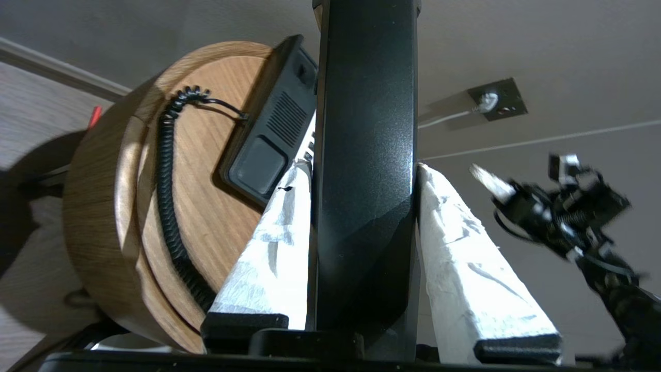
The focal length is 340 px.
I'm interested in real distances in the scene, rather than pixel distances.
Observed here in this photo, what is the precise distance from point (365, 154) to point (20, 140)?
84.8 centimetres

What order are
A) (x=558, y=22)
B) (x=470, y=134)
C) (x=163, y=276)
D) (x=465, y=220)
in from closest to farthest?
1. (x=465, y=220)
2. (x=163, y=276)
3. (x=558, y=22)
4. (x=470, y=134)

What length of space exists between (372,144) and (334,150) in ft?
0.04

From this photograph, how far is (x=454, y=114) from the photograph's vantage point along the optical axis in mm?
742

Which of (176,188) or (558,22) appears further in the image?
(558,22)

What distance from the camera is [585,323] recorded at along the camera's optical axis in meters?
0.75

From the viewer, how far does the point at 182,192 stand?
0.33 metres

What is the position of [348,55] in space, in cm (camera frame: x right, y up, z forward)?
(0.5, 4.1, 10.4)

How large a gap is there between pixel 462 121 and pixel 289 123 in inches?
24.13

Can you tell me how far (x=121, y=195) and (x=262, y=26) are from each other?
38.3 centimetres

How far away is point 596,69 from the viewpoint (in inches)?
24.48

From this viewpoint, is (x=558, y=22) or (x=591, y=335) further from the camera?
(x=591, y=335)

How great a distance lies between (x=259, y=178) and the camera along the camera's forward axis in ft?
1.23

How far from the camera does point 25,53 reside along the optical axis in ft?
2.11

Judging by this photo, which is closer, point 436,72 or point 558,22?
point 558,22

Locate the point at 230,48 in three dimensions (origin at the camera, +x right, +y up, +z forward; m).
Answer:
(-0.123, 0.169, 0.402)

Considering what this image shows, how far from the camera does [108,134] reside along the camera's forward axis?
12.34 inches

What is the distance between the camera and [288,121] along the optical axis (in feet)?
1.29

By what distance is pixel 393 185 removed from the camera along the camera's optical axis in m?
0.10

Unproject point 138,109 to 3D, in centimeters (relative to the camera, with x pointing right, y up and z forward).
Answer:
(-17.6, 7.3, 30.3)

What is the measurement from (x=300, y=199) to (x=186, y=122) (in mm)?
301

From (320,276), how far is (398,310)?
0.03m

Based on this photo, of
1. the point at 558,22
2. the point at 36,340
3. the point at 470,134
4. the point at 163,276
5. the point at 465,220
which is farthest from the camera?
the point at 470,134
